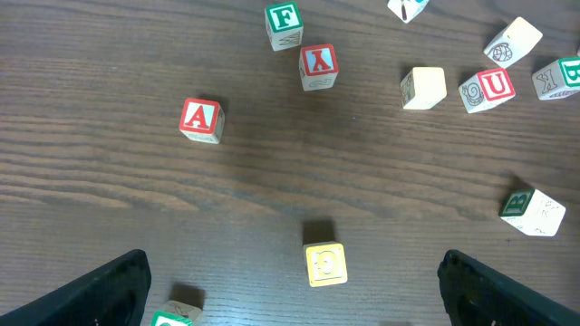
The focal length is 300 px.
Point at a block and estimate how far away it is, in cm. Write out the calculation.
Location: (514, 42)
Endpoints: (501, 32), (525, 56)
Apparent size = √((525 − 501)² + (56 − 32)²) = 34 px
Real size ≈ 3.3 cm
Distance from the camera = focal length × real size / apparent size = 300 × 3.3 / 34 = 29.1 cm
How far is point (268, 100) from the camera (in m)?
0.288
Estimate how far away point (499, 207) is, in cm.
27.9
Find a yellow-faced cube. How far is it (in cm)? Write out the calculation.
Location: (323, 254)
Endpoints: (322, 243), (328, 284)
Apparent size = √((328 − 322)² + (284 − 243)²) = 41 px
Real size ≈ 3.2 cm
Distance from the camera = focal length × real size / apparent size = 300 × 3.2 / 41 = 23.4 cm
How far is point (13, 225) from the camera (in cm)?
25.3
